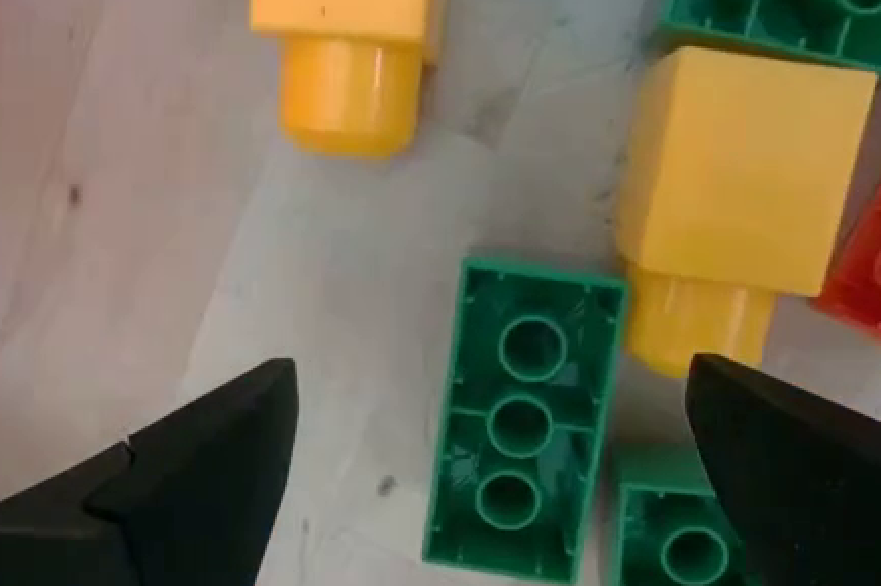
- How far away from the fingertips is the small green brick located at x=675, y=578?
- 57 mm
